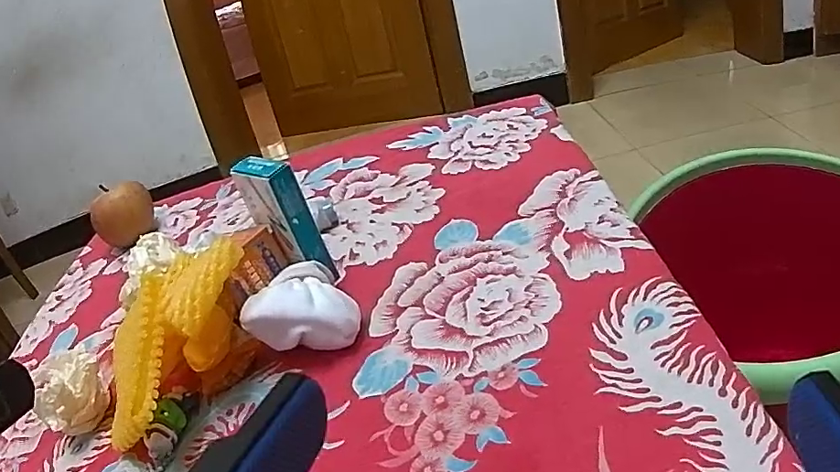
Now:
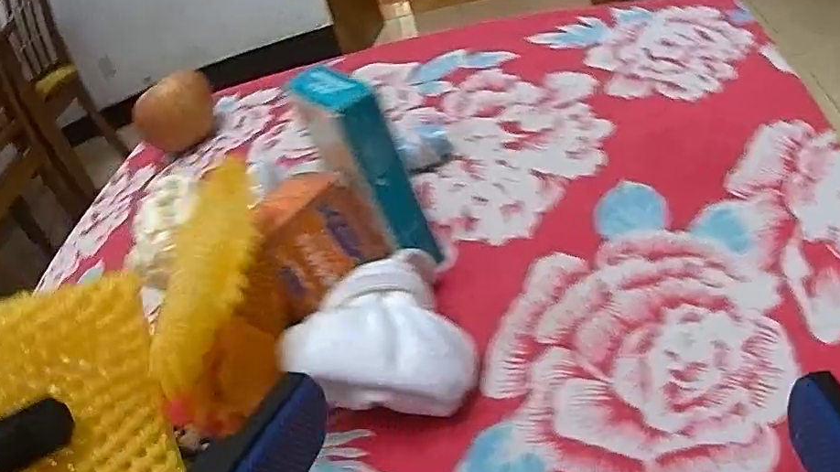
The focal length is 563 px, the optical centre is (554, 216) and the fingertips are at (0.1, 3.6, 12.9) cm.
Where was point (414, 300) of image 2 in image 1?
[322, 281]
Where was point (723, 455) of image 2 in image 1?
[513, 341]
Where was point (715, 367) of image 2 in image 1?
[507, 301]
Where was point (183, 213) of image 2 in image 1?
[164, 253]
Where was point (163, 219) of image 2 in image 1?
[150, 258]
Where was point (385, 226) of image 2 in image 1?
[299, 252]
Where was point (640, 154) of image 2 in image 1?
[463, 203]
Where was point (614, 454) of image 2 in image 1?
[449, 351]
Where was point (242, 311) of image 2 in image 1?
[213, 298]
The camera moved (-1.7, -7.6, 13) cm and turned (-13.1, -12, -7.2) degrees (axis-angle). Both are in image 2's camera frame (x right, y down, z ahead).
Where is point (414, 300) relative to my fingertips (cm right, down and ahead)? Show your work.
In image 1: (322, 281)
Lens distortion: small
With the camera's turn undone = (322, 281) rotated by (13.1, 12, 7.2) degrees = (452, 131)
Parallax in y = 131 − 300 = -169 px
Pixels from centre = 131 − 216 = -85 px
Depth = (focal length × move down − pixels from centre × move ahead) ÷ parallax = (563 × (-7.6) − (-85) × 13) ÷ (-169) = (-4278.8 − (-1105)) ÷ (-169) = -3173.8 ÷ (-169) = 18.8 cm
Right of the camera ≈ -4.9 cm
Down from the camera ≈ 2.9 cm
From the fingertips = (right, down, depth) − fingertips = (-4.9, 2.9, 18.8) − (0.1, 3.6, 12.9) = (-5.0, -0.7, 5.9) cm
Between the fingers? no
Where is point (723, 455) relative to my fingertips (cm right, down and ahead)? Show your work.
In image 1: (513, 341)
Lens distortion: too large to triangulate
Estimated depth ≈ 15.9 cm
Right of the camera ≈ 5.3 cm
Down from the camera ≈ 7.5 cm
From the fingertips = (right, down, depth) − fingertips = (5.3, 7.5, 15.9) − (0.1, 3.6, 12.9) = (5.2, 3.9, 3.0) cm
Between the fingers? no
